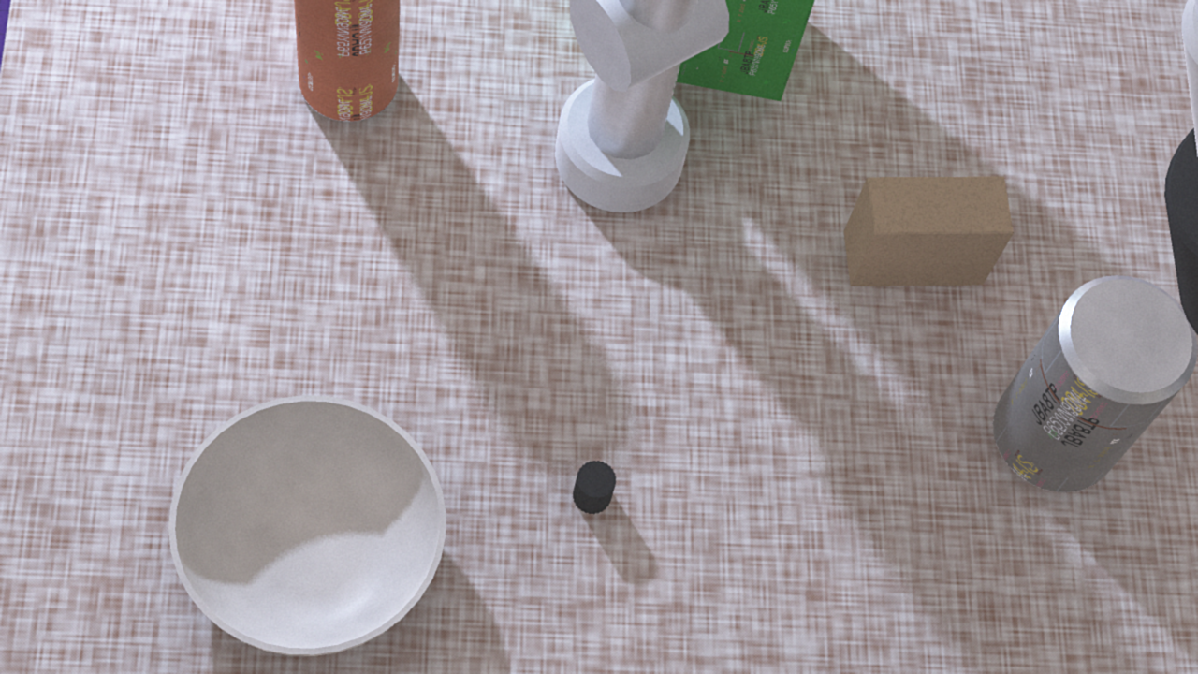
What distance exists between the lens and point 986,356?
1093mm

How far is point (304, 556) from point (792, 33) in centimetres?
36.7

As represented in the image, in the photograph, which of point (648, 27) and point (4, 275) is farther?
point (4, 275)

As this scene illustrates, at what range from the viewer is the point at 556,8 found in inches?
45.58

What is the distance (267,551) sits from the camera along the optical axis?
1005 millimetres

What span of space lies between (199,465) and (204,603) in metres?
0.07

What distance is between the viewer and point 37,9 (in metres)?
1.12

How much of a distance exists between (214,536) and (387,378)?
12.0 centimetres

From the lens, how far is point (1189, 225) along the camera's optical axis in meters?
0.59

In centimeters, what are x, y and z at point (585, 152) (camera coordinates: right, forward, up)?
(-0.7, 108.0, 9.6)

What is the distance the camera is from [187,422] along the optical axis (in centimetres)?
103.3

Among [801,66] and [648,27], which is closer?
[648,27]

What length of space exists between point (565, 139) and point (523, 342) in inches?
4.26

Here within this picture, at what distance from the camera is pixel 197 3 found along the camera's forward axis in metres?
1.14

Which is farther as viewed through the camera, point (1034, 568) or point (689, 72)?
point (689, 72)

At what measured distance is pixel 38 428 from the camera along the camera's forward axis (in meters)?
1.02

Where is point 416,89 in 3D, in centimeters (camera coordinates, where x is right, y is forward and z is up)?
(-9.9, 112.7, 13.4)
